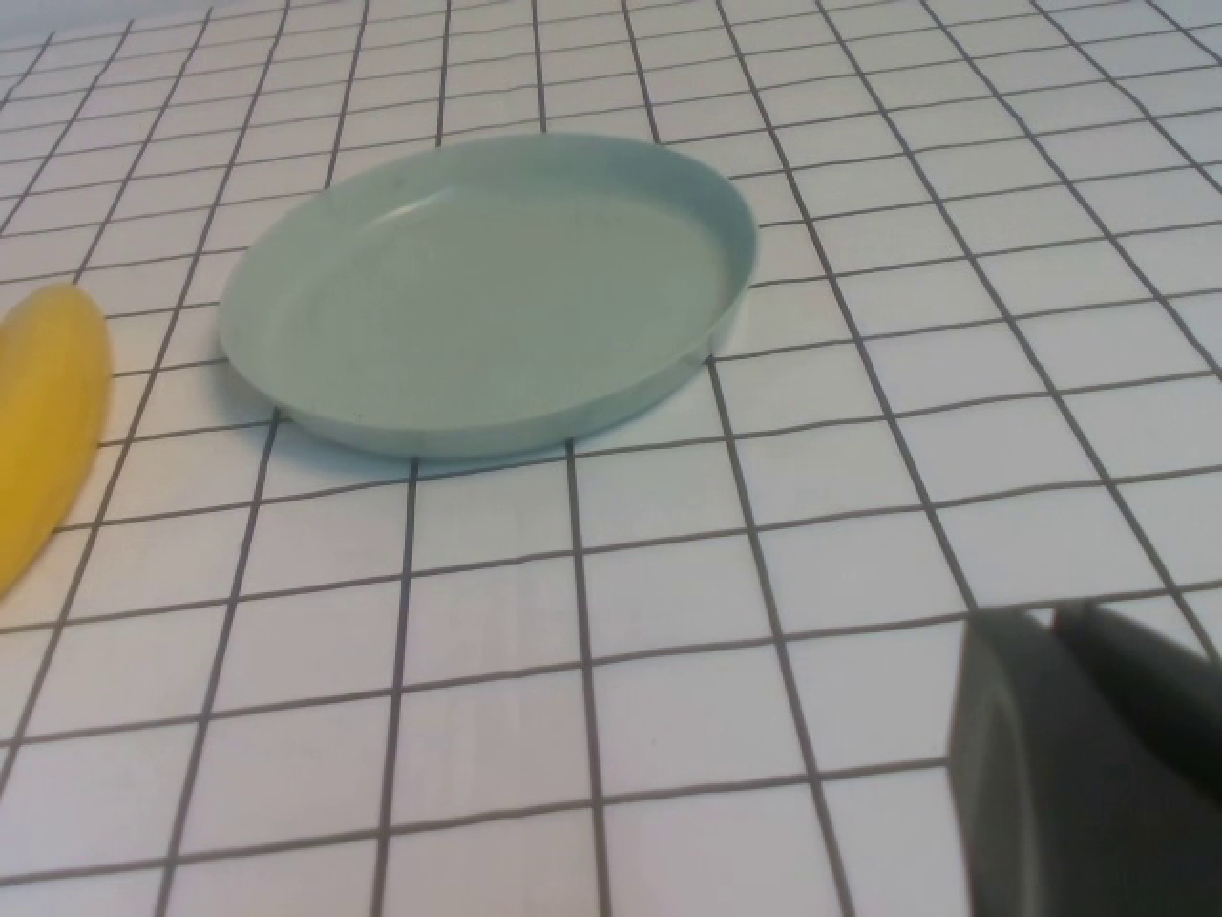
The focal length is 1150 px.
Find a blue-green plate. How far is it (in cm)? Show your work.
Position in the image: (489, 297)
Opposite edges: (221, 340), (755, 255)
Apparent size = sqrt((755 - 221)**2 + (340 - 255)**2) = 541 px
True size ~ 18.3 cm
Depth = focal length * true size / apparent size = 1150 * 18.3 / 541 = 38.9 cm
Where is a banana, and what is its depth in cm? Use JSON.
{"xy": [52, 339], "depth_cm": 37.6}
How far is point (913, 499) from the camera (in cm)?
32.5
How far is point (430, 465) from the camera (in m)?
0.358
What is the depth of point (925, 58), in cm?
53.5
